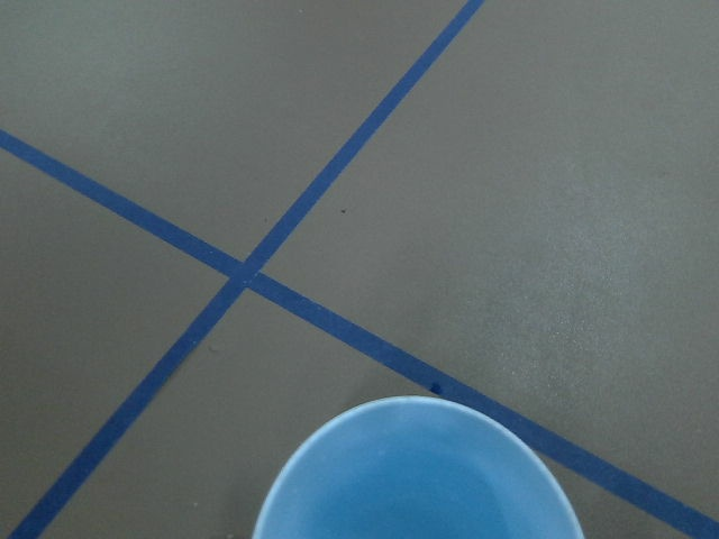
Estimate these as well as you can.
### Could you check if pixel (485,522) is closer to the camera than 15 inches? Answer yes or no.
yes

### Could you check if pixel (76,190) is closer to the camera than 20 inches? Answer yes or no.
yes

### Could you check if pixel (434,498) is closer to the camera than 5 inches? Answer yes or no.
no

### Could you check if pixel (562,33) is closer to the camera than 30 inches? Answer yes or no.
yes

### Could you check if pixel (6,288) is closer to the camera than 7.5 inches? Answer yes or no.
no

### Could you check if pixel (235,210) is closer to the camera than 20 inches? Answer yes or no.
yes

